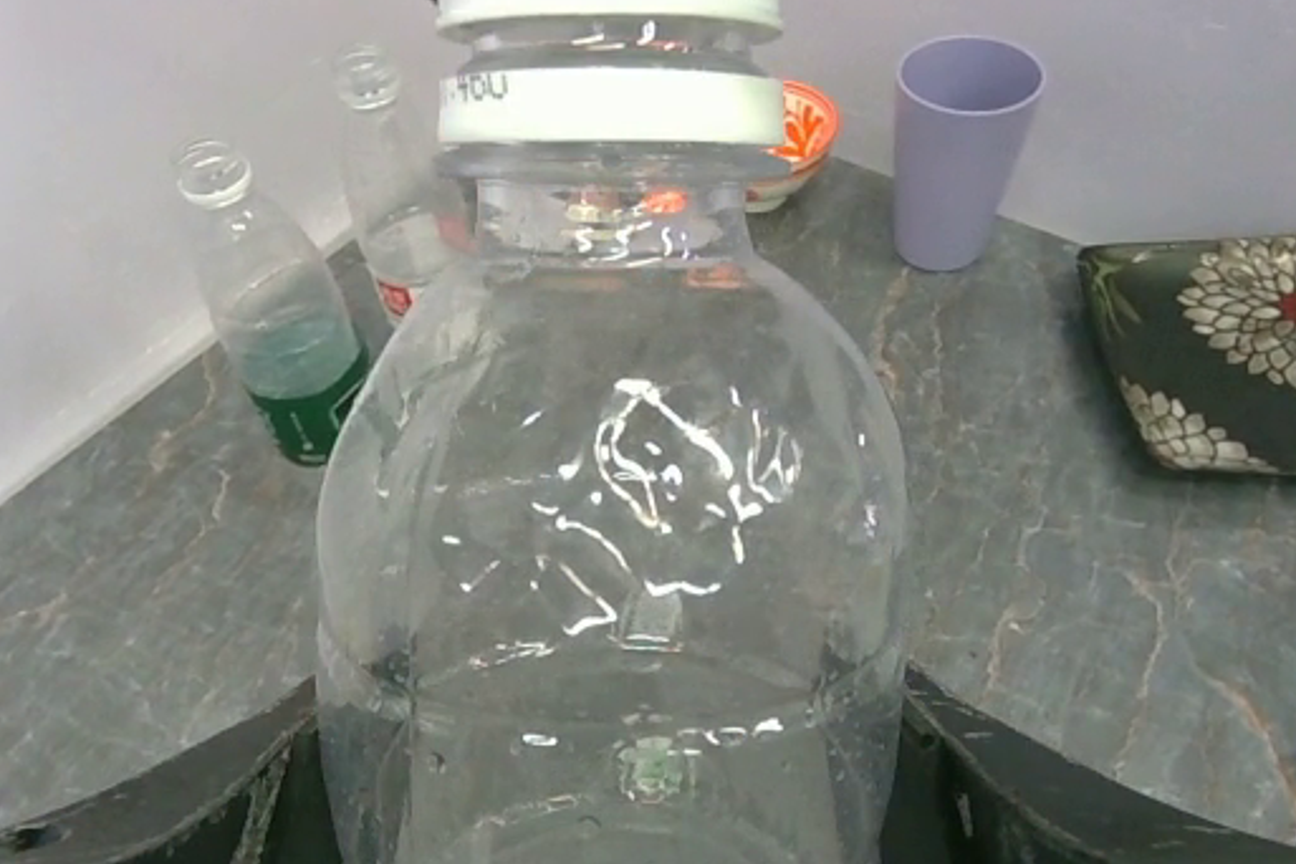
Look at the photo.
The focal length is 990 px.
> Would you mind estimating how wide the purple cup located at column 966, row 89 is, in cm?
roughly 7.7 cm
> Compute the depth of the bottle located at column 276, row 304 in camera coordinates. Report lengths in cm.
Its depth is about 47.7 cm.
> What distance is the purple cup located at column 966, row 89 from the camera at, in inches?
The camera is 24.5 in from the purple cup located at column 966, row 89.
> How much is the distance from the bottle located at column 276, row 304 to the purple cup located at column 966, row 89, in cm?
roughly 44.3 cm
